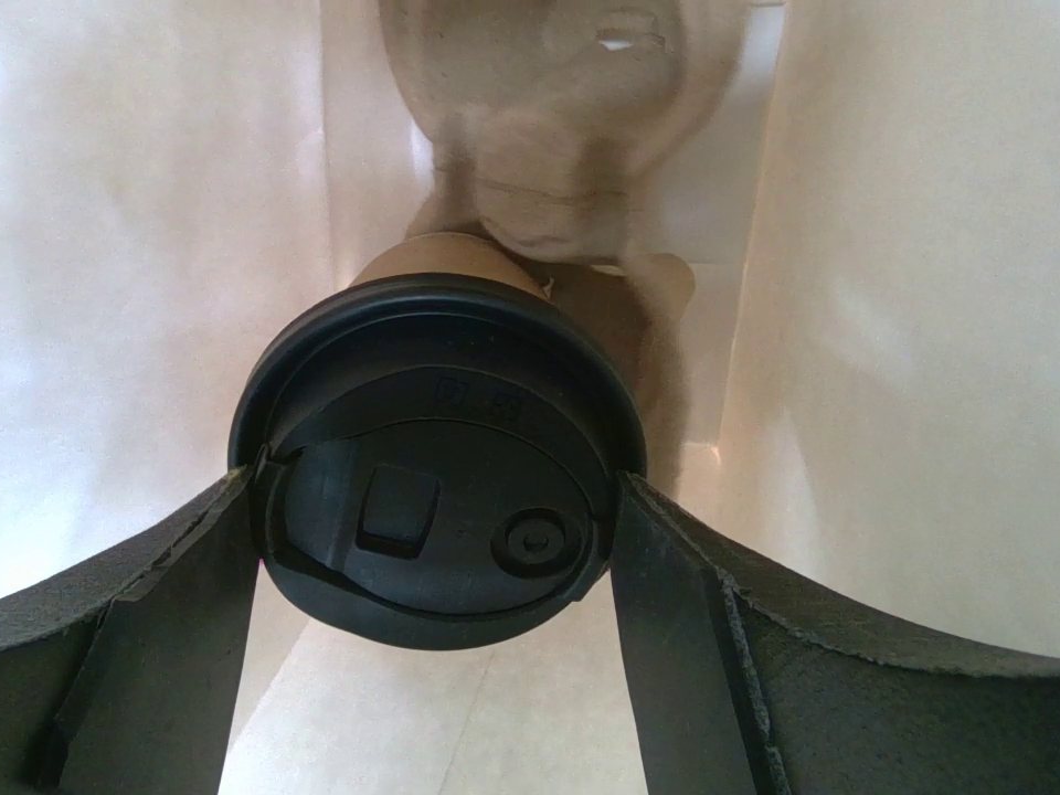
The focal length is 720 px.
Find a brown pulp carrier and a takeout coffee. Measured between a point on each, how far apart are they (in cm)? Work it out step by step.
Brown pulp carrier: at (555, 116), depth ≈ 21.9 cm
Takeout coffee: at (440, 456), depth ≈ 13.3 cm
Offset in the image plane ≈ 10.4 cm
Depth offset = 21.9 - 13.3 = 8.6 cm
Straight-line distance = √(offset in the image plane² + depth offset²) = √(10.4² + 8.6²) = 13.5 cm
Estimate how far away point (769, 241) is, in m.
0.221
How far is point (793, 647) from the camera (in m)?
0.072
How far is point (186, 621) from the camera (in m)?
0.102
